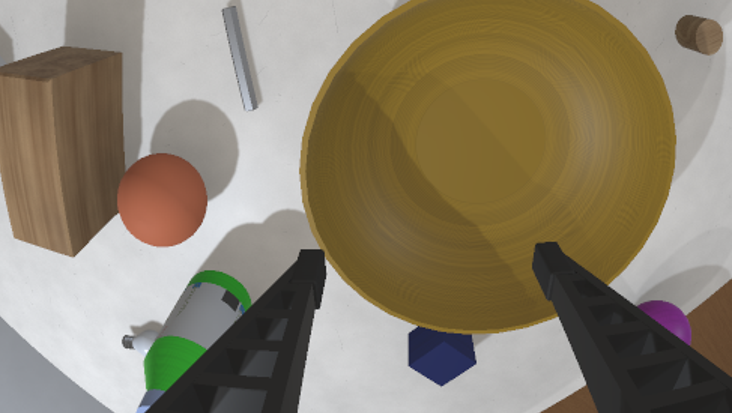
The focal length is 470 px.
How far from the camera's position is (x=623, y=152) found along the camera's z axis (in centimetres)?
23.4

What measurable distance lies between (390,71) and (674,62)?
17.6 centimetres

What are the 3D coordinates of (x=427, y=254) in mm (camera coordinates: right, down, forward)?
(37, 29, 281)

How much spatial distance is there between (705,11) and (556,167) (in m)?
0.14

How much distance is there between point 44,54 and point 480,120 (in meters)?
0.27

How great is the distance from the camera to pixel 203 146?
28.0 centimetres

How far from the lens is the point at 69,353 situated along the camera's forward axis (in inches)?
15.60

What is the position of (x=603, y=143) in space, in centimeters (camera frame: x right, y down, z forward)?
(13.6, -3.4, 24.2)

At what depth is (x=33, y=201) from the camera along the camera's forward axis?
224mm

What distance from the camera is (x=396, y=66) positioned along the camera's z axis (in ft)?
0.76

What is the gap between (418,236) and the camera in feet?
0.93

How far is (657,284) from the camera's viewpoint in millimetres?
309

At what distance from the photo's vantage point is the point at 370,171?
0.27 meters
